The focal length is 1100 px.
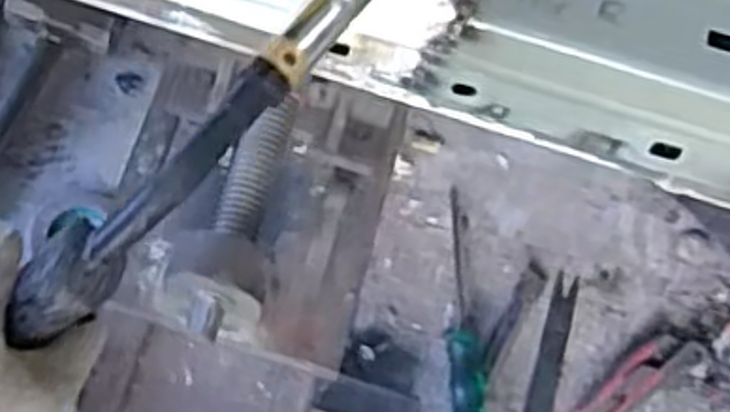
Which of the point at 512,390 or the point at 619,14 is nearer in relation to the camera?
the point at 619,14

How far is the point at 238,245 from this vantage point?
62.9 cm

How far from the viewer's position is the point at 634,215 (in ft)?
3.457

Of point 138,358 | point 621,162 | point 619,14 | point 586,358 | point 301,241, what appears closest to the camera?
point 619,14

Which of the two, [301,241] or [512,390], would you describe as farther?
[512,390]

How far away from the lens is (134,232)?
1.563 ft

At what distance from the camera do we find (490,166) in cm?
103.3

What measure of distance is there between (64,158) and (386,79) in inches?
17.42

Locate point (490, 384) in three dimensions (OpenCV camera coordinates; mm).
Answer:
(103, 150, 950)

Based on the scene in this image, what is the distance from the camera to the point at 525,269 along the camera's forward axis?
1.000 m

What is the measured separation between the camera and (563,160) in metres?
1.065

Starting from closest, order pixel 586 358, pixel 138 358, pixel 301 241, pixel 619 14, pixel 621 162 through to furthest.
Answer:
pixel 619 14, pixel 621 162, pixel 301 241, pixel 138 358, pixel 586 358

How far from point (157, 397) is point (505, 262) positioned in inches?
13.09

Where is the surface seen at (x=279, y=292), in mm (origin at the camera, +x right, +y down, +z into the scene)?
(-54, 54, 694)

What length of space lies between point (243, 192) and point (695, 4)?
270mm

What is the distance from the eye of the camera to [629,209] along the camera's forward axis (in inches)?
41.54

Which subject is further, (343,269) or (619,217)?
(619,217)

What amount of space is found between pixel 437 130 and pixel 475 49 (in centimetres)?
47.0

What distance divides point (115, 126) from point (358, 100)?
347 mm

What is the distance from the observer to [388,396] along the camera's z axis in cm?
90.9

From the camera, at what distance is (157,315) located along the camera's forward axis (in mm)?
675

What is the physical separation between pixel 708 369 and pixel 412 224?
28.0 cm

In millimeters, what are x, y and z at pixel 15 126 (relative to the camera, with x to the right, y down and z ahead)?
(-318, -72, 979)
